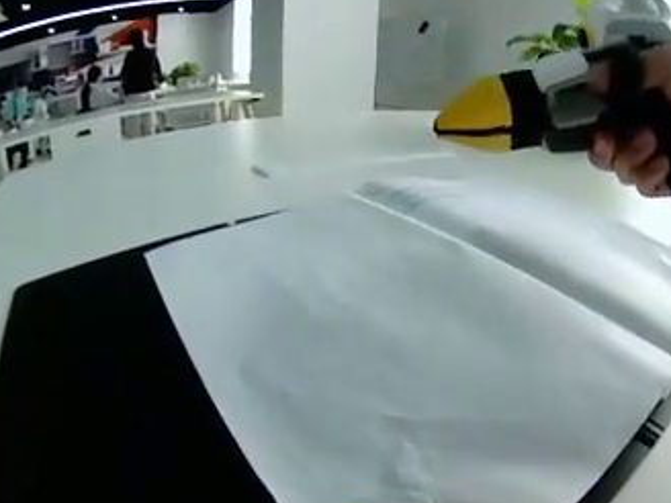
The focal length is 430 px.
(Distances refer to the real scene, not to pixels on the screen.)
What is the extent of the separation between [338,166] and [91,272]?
1.068 feet

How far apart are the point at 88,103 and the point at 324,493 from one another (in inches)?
188.57

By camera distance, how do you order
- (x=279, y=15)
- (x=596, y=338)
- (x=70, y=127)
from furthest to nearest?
(x=279, y=15) > (x=70, y=127) > (x=596, y=338)

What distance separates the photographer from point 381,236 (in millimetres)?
293

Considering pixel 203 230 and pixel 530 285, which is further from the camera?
pixel 203 230

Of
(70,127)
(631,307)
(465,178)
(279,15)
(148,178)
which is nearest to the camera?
(631,307)

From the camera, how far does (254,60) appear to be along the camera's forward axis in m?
2.973

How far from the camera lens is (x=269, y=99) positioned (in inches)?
114.04

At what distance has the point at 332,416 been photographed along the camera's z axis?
15.2 centimetres

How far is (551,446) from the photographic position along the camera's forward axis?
0.129m

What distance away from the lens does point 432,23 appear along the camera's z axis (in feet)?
9.916

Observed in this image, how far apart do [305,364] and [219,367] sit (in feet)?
0.128

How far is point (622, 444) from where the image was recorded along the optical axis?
124 millimetres

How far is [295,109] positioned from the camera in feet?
9.295

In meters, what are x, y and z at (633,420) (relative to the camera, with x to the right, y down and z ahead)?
(0.120, 0.065, 0.133)

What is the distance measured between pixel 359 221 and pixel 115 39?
717.3 cm

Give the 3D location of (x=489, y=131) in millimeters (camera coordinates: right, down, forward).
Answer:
(90, -74, 239)

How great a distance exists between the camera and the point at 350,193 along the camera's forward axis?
0.377 metres

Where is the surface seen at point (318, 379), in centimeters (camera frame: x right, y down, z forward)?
(-0.8, 5.2, 17.2)

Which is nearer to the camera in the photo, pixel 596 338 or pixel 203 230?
pixel 596 338

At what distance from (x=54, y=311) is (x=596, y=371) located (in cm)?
30.5

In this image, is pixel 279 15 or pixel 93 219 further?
pixel 279 15

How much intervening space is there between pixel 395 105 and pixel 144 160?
3.251m
